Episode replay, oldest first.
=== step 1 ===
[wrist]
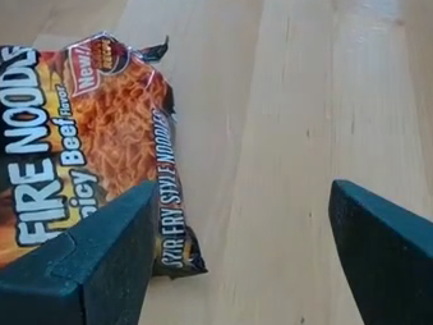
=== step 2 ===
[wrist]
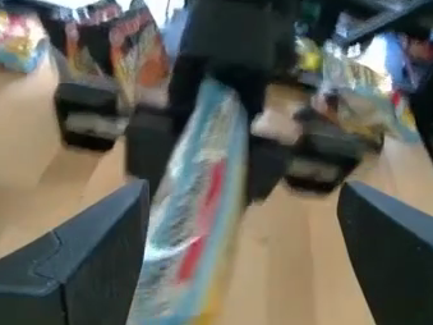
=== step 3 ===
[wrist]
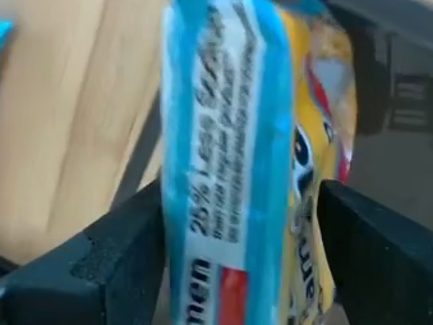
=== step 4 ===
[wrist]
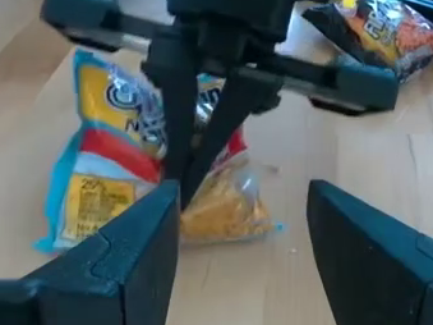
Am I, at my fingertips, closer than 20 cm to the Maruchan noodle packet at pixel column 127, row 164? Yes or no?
yes
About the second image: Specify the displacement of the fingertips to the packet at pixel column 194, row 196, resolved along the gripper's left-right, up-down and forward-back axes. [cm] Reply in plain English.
To get to the packet at pixel column 194, row 196: 1.5 cm left, 3.7 cm down and 6.4 cm forward.
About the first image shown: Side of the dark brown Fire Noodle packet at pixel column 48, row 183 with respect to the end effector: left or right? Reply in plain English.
It's left for the dark brown Fire Noodle packet at pixel column 48, row 183.
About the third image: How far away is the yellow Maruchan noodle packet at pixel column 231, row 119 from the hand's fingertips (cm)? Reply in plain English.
Close to 3.8 cm.
